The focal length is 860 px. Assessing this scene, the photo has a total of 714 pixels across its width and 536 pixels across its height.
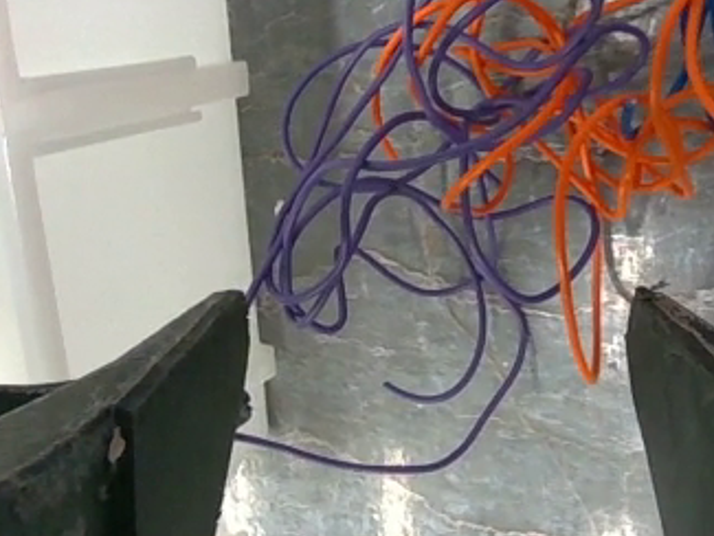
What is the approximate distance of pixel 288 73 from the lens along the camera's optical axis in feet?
0.797

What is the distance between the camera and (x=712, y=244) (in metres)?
0.179

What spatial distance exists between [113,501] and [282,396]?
7.73 inches

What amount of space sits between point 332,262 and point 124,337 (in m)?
0.061

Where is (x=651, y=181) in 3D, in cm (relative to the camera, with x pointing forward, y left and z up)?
(17.6, -6.2, 1.8)

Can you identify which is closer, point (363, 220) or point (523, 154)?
point (523, 154)

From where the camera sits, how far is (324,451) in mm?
282

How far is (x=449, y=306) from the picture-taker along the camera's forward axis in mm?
231

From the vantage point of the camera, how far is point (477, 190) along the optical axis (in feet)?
0.700

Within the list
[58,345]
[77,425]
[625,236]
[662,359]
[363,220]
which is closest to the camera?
[77,425]

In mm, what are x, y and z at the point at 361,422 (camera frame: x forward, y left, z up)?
(267, -2, -47)

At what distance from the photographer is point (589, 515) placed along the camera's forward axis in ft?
0.729

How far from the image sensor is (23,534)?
7.3 cm

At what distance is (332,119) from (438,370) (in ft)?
0.247

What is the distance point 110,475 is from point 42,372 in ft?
0.429

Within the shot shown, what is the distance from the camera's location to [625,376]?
0.668 ft

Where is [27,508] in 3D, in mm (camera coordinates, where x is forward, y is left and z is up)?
(74, 26, -19)

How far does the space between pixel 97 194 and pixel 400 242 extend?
7.8cm

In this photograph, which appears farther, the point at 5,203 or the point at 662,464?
the point at 5,203

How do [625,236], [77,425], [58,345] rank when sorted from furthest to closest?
[58,345]
[625,236]
[77,425]

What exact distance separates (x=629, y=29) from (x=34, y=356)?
155 mm

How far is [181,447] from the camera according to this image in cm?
11.3

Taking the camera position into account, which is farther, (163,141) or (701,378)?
(163,141)
